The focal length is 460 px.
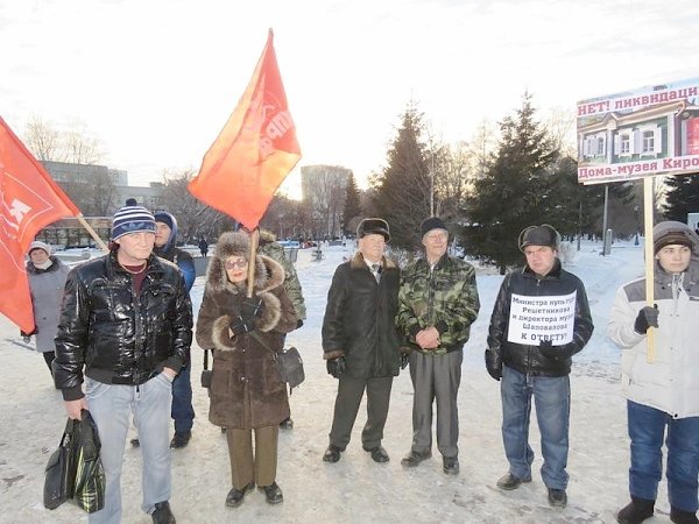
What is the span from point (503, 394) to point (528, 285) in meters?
0.89

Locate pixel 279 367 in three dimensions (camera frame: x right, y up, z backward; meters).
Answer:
(-0.53, -0.79, -3.46)

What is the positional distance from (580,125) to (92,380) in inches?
149

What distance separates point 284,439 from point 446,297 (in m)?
2.18

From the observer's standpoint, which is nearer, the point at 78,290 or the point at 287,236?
the point at 78,290

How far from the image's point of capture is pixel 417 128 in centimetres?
2261

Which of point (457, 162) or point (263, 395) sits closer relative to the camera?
point (263, 395)

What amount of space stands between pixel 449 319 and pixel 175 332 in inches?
84.1

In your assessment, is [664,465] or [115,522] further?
[664,465]

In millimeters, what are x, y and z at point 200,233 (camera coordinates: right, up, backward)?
(-16684, 3206, -52125)

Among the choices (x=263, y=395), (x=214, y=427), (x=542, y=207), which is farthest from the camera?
(x=542, y=207)

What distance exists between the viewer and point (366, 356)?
3.99m

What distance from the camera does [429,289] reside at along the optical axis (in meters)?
3.93

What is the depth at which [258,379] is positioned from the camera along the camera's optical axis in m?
3.40

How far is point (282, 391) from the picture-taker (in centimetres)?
349

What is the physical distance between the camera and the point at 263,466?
3.47m

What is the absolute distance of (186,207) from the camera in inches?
1916

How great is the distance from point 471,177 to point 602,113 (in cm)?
1808

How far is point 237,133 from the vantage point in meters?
3.45

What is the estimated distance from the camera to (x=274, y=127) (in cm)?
353

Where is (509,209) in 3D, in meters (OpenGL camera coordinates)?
(6.31, 2.09, -18.28)

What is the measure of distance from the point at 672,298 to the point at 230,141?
3263 mm

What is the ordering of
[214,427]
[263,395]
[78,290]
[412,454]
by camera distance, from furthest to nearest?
[214,427] > [412,454] > [263,395] > [78,290]
